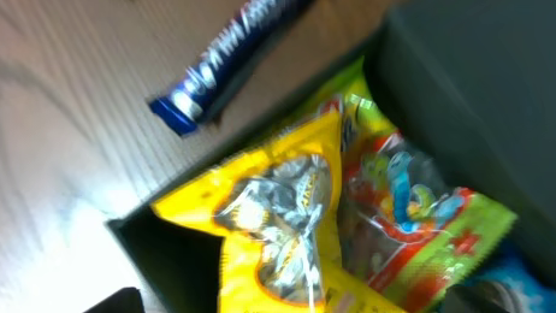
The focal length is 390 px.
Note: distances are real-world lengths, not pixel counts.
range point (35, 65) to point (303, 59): 20.6 centimetres.
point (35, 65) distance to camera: 30.4 centimetres.
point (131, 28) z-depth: 29.4 centimetres.
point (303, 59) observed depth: 27.6 centimetres.
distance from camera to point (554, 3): 21.6 centimetres.
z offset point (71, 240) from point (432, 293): 7.9 centimetres.
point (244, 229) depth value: 19.7 centimetres.
